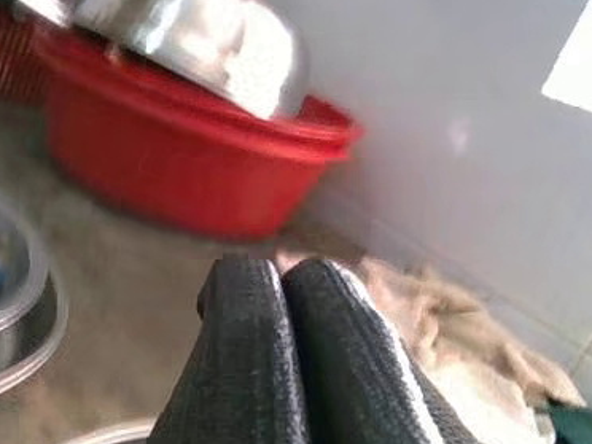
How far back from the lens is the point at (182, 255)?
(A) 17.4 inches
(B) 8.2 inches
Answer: A
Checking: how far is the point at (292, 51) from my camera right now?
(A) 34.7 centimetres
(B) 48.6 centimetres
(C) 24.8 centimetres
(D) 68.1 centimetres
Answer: B
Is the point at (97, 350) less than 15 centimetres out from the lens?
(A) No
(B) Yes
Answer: A
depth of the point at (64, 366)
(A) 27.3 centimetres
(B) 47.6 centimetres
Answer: A
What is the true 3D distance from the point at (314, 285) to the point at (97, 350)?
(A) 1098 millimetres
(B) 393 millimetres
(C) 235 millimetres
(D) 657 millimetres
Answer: C
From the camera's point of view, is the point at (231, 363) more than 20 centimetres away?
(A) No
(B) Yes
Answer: A
